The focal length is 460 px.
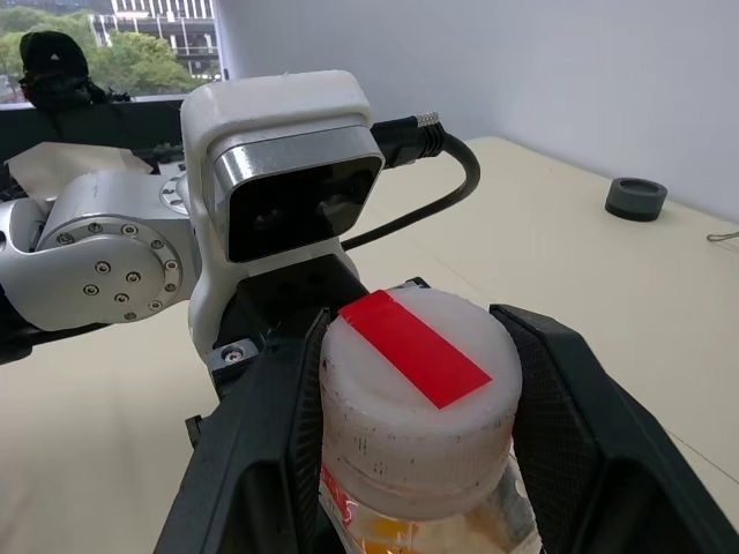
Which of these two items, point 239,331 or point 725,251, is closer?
point 239,331

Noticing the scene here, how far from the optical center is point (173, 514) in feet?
0.18

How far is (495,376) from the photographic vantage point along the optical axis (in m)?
0.08

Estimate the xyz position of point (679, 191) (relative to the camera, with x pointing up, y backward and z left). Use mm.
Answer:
(113, -591, -417)

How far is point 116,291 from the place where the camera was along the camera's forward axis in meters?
0.19

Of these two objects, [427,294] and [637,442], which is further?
[427,294]

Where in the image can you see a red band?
(418, 351)

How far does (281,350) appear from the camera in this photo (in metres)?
0.07

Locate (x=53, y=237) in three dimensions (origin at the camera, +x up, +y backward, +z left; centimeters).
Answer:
(1.6, -17.9, 12.2)

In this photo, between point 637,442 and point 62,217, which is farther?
point 62,217

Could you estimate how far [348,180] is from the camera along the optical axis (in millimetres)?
122

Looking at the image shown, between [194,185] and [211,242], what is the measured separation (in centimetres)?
2.2

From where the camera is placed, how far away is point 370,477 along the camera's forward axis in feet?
0.27

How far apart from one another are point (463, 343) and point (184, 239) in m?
0.15

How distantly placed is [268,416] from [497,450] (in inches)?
1.71

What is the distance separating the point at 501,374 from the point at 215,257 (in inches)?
3.87

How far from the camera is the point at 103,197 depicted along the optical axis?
189 mm

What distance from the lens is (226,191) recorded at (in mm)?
103
